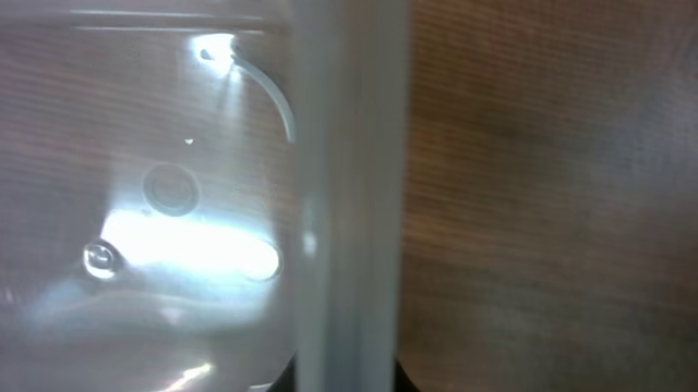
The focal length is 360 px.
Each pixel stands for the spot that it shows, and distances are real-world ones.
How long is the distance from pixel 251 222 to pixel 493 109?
9.4 centimetres

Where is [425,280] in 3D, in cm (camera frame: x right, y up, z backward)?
(3.0, -3.3, -14.1)

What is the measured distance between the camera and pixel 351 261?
13.6 centimetres

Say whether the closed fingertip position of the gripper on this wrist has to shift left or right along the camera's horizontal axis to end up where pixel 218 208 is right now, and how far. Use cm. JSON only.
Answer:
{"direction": "left", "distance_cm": 4.7}

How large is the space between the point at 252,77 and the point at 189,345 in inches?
4.44

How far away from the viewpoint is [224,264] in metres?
0.14

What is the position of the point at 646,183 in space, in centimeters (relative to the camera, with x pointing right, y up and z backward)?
(10.5, 0.5, -12.5)

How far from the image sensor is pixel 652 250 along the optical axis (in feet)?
0.44

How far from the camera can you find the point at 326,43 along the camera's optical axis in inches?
4.42

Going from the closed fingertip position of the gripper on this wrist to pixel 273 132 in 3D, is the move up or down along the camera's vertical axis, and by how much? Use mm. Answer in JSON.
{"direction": "up", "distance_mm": 56}

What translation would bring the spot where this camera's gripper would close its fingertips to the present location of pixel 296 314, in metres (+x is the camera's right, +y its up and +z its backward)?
(-0.021, -0.014, -0.048)

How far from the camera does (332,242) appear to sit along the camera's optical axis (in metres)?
0.13

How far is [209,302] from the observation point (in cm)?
14.1

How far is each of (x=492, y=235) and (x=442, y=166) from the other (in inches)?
1.37

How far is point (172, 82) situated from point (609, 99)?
143mm

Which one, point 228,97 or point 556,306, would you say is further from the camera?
point 556,306

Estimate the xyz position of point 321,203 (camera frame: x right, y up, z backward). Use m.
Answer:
(-0.011, -0.002, -0.130)

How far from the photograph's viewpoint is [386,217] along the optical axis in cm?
13.2

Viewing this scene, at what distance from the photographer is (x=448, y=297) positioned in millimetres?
144

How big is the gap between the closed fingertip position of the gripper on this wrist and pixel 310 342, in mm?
61

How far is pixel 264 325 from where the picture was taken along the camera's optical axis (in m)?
0.15

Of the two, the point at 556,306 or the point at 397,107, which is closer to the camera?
the point at 397,107

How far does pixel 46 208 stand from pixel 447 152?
15.1cm

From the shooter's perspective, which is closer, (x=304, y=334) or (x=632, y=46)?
(x=632, y=46)

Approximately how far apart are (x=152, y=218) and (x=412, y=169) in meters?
0.10
